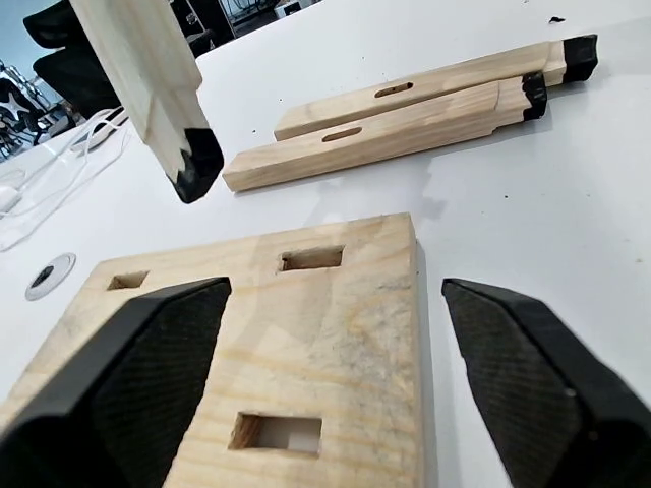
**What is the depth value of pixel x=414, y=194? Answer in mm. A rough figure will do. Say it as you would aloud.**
one hundred ninety-six millimetres

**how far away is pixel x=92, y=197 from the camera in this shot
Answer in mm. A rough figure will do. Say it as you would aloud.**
four hundred eighteen millimetres

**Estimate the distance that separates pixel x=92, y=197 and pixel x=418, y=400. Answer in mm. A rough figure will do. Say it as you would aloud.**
four hundred ninety-one millimetres

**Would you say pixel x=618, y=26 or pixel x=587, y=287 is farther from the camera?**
pixel x=618, y=26

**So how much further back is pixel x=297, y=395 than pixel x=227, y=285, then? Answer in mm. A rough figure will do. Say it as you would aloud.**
twenty-two millimetres

